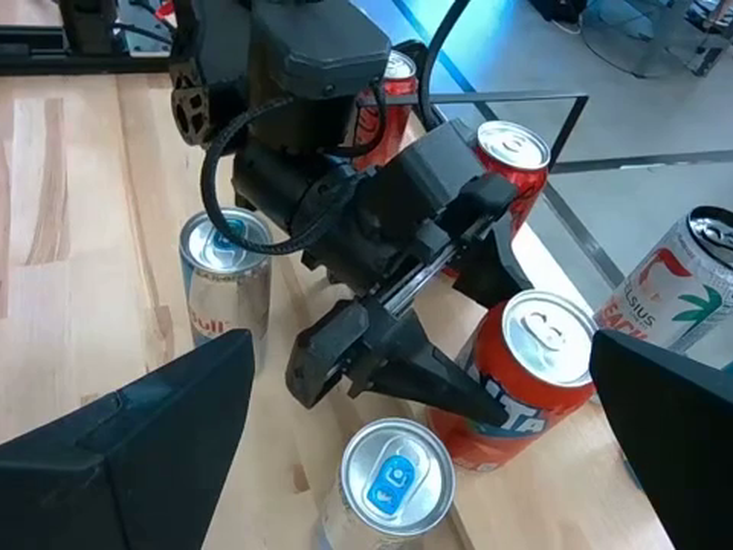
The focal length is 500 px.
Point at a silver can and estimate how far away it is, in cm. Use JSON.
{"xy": [388, 501], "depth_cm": 21.3}
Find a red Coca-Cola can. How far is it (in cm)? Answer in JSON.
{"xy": [399, 74], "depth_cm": 47.2}
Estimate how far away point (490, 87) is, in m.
2.512
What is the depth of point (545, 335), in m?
0.244
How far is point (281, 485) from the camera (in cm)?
33.2
